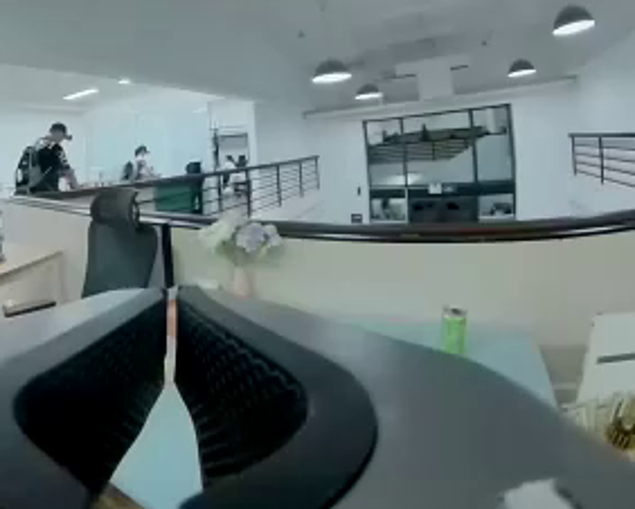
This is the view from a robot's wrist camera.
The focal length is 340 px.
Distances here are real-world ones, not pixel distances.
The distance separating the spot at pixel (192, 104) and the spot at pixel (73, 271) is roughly 13 feet.
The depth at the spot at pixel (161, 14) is 9 feet.
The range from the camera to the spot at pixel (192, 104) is 16 feet.
